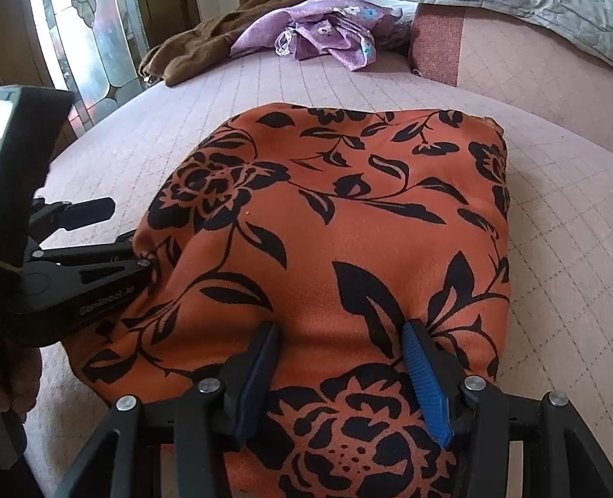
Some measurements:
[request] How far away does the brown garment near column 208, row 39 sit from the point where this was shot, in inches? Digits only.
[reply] 18.5
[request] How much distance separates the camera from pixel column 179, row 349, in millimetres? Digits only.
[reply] 102
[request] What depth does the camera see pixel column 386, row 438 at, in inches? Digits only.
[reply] 3.1
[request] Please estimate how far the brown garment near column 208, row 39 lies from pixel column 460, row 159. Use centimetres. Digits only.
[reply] 58.0
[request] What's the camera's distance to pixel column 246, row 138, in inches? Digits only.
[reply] 6.8
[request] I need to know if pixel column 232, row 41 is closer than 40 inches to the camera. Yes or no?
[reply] Yes.
